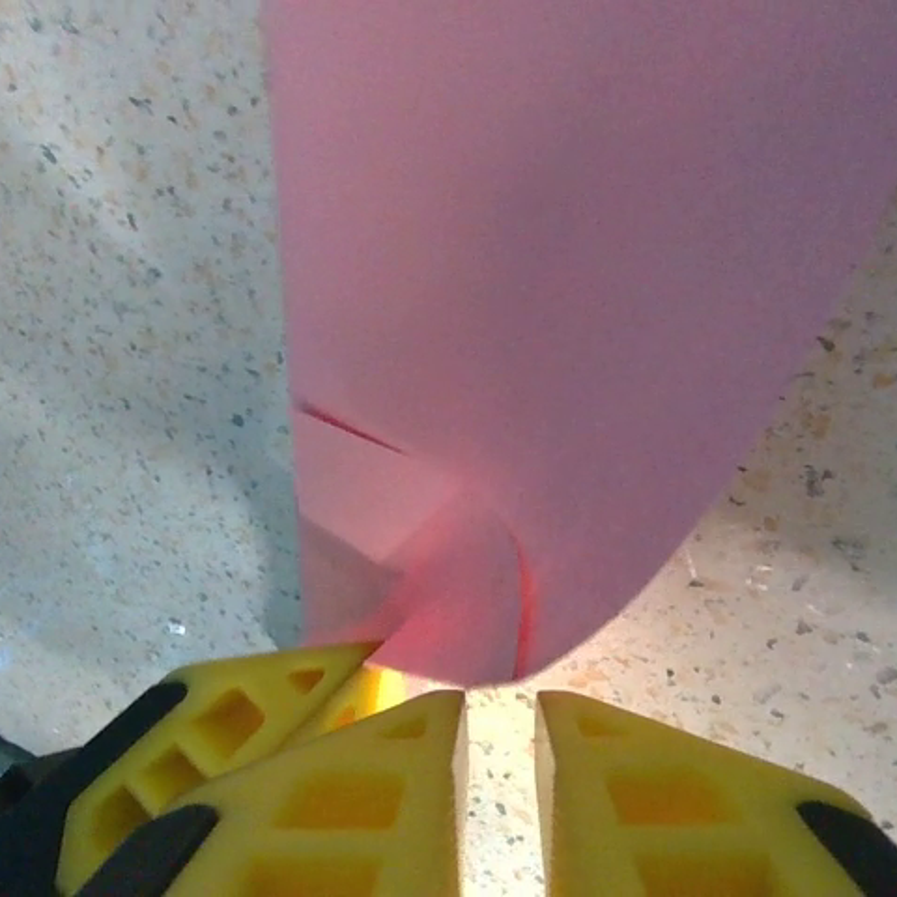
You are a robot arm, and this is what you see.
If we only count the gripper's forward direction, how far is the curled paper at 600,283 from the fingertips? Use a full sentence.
In the gripper's forward direction, the gap from the tips to the curled paper at 600,283 measures 1.3 in.
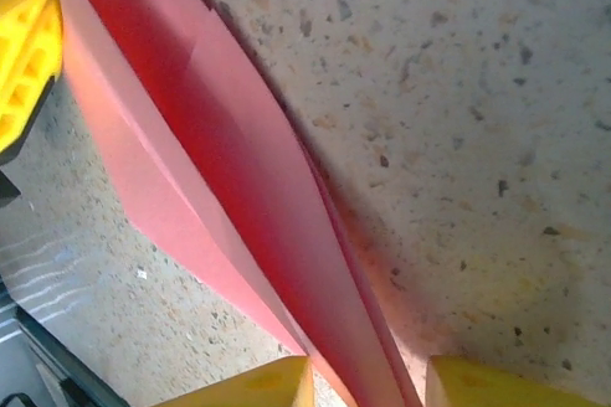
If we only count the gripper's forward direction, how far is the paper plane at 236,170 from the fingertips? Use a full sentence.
In the gripper's forward direction, the gap from the tips to the paper plane at 236,170 measures 1.2 in.
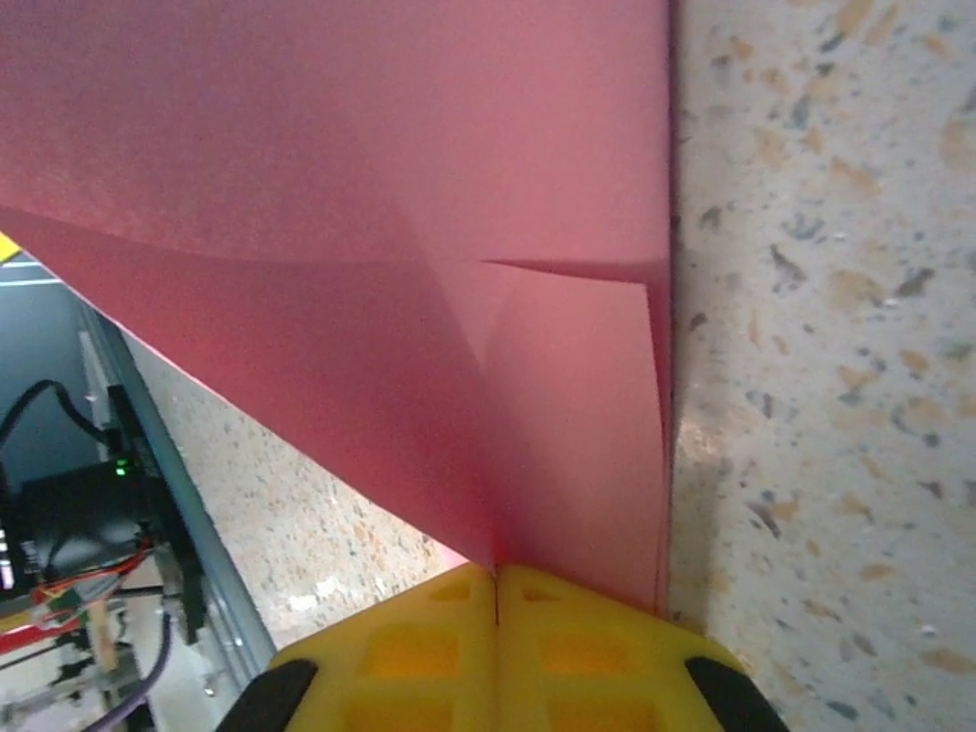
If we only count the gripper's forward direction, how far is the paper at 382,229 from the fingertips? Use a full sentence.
In the gripper's forward direction, the gap from the tips to the paper at 382,229 measures 0.6 in.
